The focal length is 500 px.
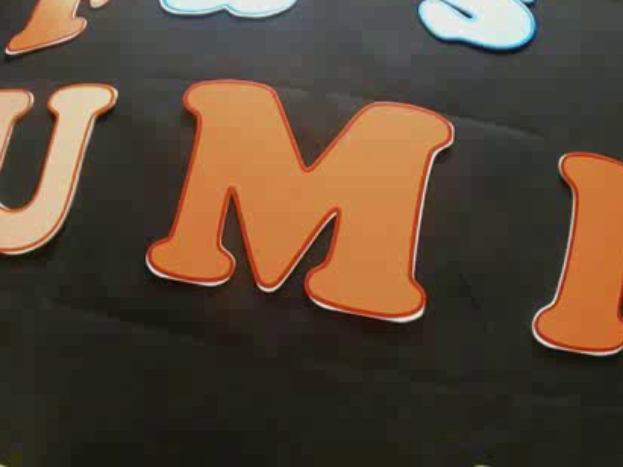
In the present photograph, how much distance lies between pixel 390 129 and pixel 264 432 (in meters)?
0.466

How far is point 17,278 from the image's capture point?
0.605 meters

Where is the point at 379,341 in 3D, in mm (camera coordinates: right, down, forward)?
(84, 146, 566)

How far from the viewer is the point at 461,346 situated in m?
0.558

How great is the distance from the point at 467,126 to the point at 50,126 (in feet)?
1.983

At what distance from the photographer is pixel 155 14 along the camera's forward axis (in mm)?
700

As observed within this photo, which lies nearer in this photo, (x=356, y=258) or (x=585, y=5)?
(x=356, y=258)

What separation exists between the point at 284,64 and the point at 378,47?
0.139 m

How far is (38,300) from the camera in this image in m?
0.596

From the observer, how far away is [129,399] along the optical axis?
56.4 cm

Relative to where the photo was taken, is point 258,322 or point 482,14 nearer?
point 258,322

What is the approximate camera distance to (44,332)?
1.925 feet

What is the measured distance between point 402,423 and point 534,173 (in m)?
0.401

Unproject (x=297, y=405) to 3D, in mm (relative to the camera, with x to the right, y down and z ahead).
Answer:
(-14, 237, 557)

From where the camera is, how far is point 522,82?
631 millimetres

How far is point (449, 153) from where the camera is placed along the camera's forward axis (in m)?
0.603

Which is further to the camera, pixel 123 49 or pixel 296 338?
pixel 123 49

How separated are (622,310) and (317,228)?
419mm

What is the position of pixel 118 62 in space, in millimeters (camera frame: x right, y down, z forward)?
(-290, -314, 677)

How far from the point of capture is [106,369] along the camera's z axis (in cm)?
57.3

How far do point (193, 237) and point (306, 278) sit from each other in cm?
15.4
